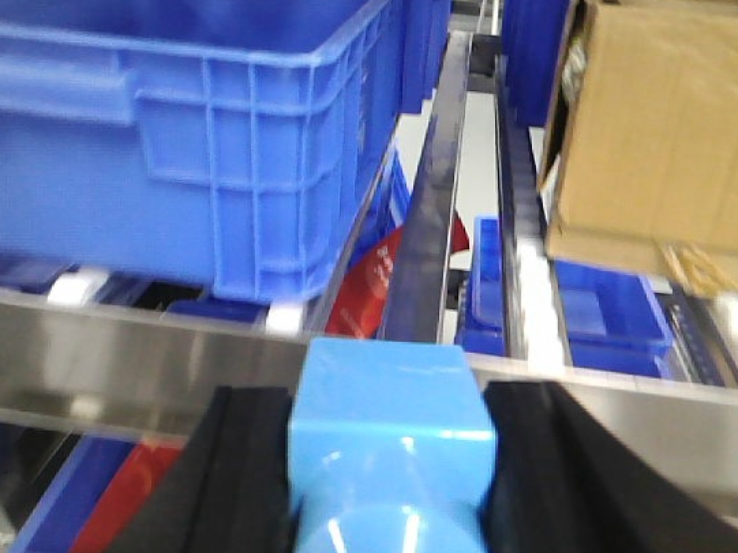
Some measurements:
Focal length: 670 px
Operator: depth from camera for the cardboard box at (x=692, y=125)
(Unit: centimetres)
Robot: approx. 43.1 centimetres
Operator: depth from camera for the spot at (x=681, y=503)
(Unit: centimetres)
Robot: approx. 7.7 centimetres
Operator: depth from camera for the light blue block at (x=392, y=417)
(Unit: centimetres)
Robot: approx. 9.3 centimetres
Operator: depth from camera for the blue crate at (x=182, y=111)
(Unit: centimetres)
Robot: approx. 37.7 centimetres
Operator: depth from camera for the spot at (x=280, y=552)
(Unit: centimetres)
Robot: approx. 8.2 centimetres
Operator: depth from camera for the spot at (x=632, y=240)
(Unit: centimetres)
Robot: approx. 48.6 centimetres
